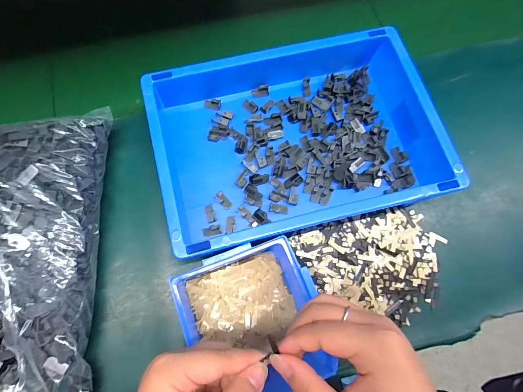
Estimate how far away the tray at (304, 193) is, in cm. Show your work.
Edge pixels: (156, 172), (433, 101)
Physical span: about 33.5 cm
Apparent span = sqrt((433 - 156)^2 + (172 - 101)^2) = 286 px
Focal length: about 300 px
Distance = focal length * physical span / apparent span = 300 * 33.5 / 286 = 35.1 cm
